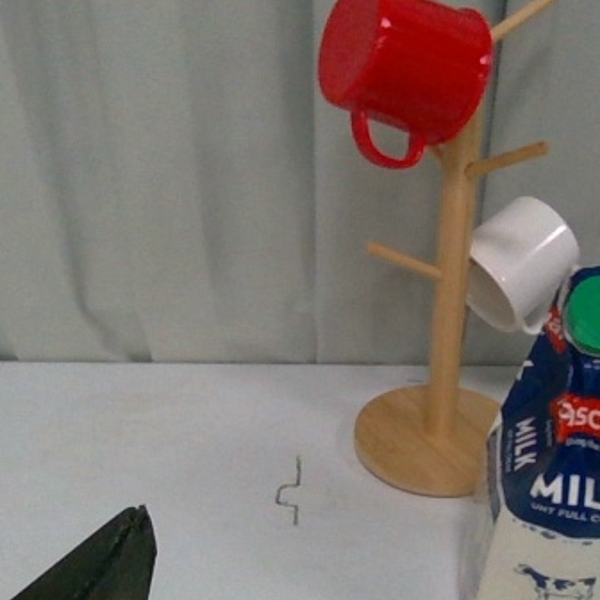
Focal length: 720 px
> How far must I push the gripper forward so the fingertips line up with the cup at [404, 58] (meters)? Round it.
0.30 meters
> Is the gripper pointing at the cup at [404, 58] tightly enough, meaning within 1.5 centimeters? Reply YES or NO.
NO
